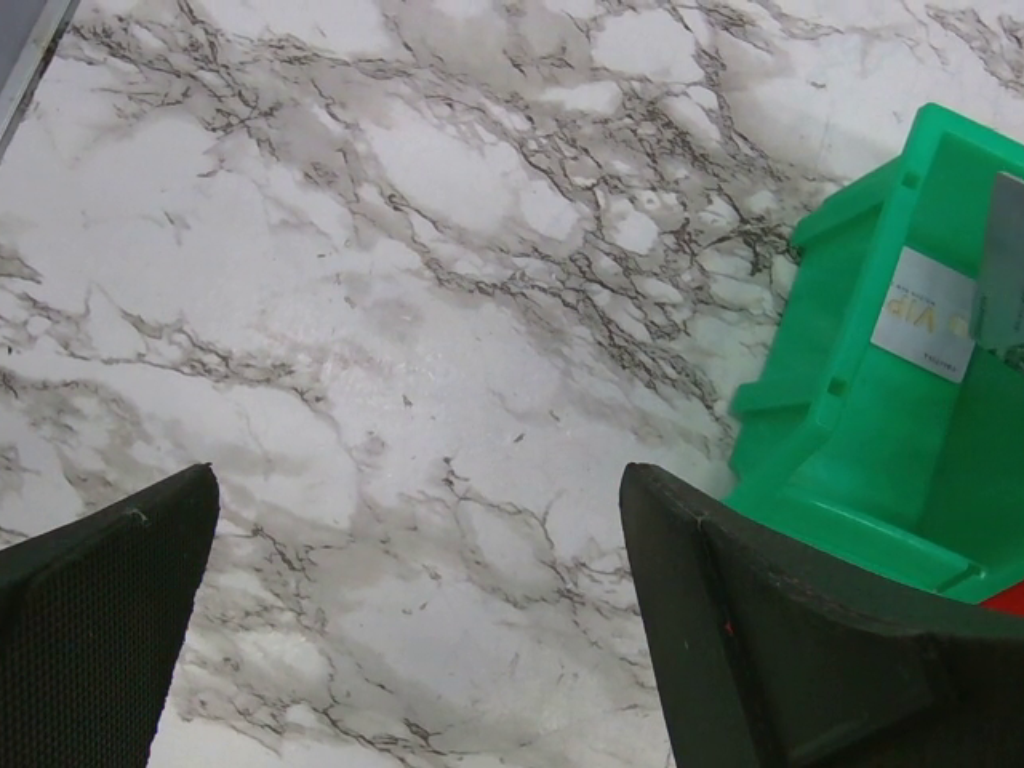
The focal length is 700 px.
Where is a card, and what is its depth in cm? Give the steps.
Position in the image: (919, 332)
Opposite edges: (910, 360), (953, 270)
Span in the image = √((953 − 910)² + (360 − 270)²) = 100 px
Actual span ≈ 5.2 cm
Depth = focal length × actual span ÷ span in the image = 700 × 5.2 ÷ 100 = 36.4 cm
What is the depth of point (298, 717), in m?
0.309
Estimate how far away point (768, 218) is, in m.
0.348
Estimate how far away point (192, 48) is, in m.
0.333
